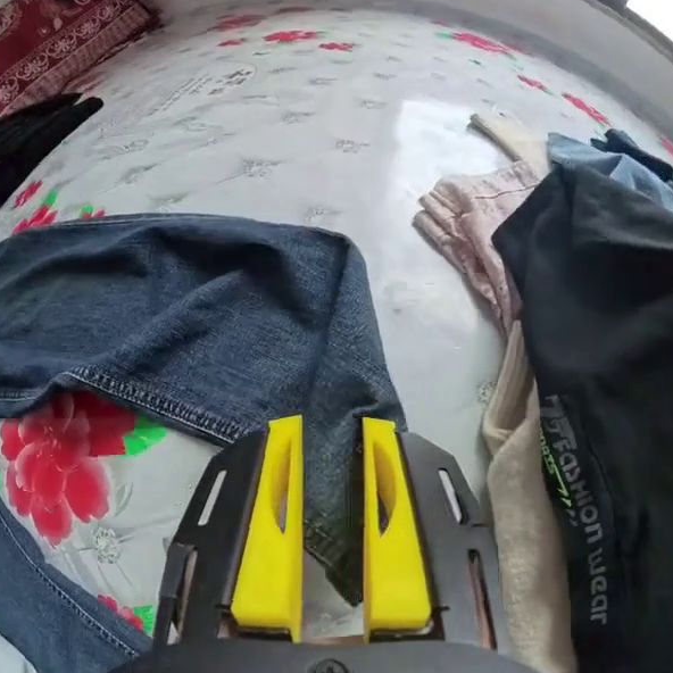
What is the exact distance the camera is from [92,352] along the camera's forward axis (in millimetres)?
299

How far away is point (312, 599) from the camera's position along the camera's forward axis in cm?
19.6

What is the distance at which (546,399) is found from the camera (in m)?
0.204

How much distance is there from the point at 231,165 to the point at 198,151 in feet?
0.286

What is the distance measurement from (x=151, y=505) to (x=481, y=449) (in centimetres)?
30.5

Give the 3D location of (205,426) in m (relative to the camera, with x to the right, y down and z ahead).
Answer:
(-0.115, 0.075, 0.256)

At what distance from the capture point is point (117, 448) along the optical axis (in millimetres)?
250

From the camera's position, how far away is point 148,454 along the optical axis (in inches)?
9.74

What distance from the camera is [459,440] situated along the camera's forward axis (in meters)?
0.261

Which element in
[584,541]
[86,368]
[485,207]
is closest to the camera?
[584,541]

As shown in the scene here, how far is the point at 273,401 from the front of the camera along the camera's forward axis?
10.59 inches

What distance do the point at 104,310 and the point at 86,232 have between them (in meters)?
0.157

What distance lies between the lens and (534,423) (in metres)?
0.213

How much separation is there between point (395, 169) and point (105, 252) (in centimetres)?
38.8

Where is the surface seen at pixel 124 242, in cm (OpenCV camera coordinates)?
(-25.9, -13.5, 35.2)

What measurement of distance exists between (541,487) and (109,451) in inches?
14.88

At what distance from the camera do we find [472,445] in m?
0.259

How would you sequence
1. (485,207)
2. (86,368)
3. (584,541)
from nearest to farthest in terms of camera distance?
(584,541) → (86,368) → (485,207)

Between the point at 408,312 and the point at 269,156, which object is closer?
the point at 408,312

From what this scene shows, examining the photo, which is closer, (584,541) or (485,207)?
(584,541)

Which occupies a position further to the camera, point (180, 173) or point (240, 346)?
point (180, 173)

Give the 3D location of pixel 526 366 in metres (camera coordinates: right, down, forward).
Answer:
(0.176, 0.018, 0.270)

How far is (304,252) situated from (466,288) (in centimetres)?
17.1
